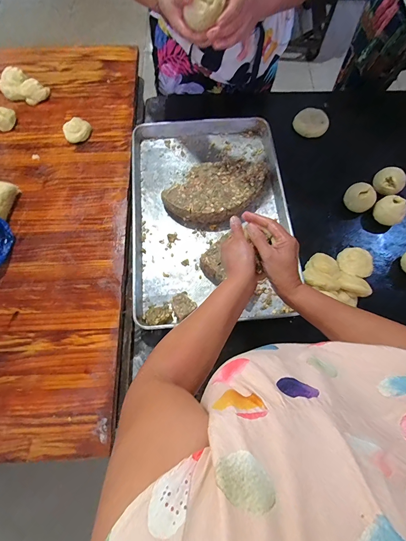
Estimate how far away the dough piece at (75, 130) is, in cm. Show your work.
Opposite edges: (62, 130), (92, 130)
True span ≈ 8.7 cm
Span in the image = 92 - 62 = 30 px
Focal length ≈ 280 px
Distance = focal length · true span / span in the image = 280 · 8.7 / 30 = 81.2 cm
